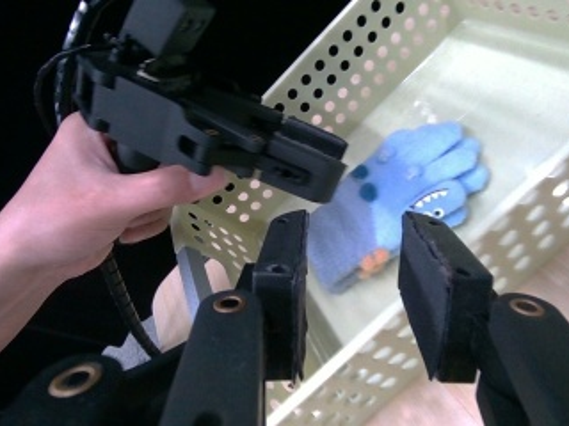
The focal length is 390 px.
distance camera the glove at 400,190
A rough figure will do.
245 mm
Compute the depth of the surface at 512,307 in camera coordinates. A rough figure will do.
65 mm
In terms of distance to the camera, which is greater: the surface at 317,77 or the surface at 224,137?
The surface at 317,77
